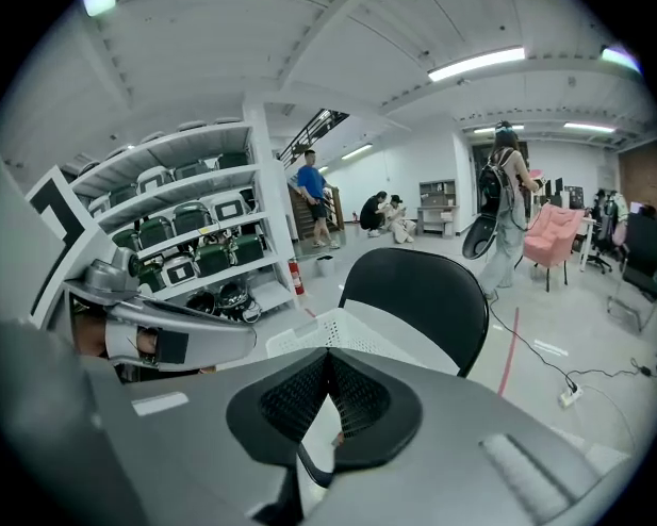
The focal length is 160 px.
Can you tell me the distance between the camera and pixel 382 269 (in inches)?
17.79

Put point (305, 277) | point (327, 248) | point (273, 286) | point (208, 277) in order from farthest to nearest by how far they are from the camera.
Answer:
point (327, 248)
point (305, 277)
point (273, 286)
point (208, 277)

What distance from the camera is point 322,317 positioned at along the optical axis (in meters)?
0.48

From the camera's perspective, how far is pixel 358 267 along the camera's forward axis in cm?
52.9

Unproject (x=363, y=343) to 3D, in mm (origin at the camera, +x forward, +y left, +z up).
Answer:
(423, -100, -229)

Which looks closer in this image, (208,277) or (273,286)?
(208,277)

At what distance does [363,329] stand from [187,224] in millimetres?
1476

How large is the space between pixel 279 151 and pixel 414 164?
6051 mm

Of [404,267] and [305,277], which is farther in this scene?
[305,277]

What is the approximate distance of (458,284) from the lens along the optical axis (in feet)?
0.90

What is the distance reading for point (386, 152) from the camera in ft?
12.72

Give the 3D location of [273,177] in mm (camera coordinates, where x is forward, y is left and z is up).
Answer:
(1641, 619, 965)

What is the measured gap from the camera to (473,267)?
5.524ft

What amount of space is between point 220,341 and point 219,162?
5.316ft

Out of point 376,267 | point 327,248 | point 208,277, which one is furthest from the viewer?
point 327,248

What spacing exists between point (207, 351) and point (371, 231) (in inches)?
127.46

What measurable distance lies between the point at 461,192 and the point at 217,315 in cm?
482.3

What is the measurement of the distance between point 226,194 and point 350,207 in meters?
4.93

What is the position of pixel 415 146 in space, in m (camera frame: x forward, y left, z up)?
(3.165, -2.115, 2.861)

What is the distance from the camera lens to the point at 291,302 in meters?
1.80

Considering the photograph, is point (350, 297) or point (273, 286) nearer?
point (350, 297)

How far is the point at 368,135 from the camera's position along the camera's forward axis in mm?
3729

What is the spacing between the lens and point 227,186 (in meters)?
1.47
